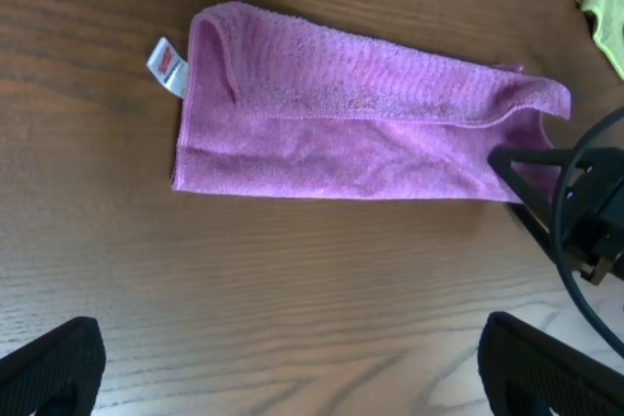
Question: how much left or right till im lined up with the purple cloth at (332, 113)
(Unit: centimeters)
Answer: right: 3.3 cm

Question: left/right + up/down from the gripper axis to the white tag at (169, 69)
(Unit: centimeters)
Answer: left: 6.8 cm / up: 2.8 cm

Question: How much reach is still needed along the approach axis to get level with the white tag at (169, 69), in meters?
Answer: 0.181 m

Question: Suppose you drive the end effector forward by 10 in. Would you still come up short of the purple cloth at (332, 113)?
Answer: nope

